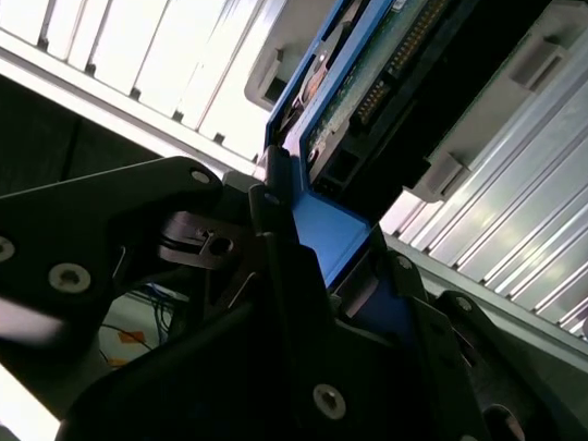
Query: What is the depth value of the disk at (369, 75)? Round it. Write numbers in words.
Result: thirteen centimetres
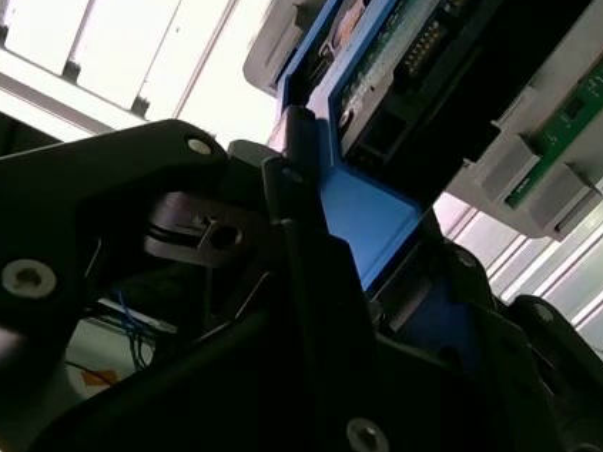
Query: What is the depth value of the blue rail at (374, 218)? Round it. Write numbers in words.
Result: thirteen centimetres
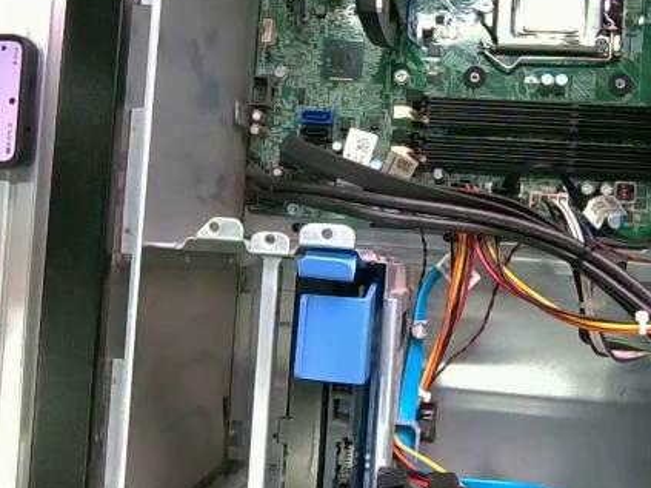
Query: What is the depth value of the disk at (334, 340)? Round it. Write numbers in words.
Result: nineteen centimetres
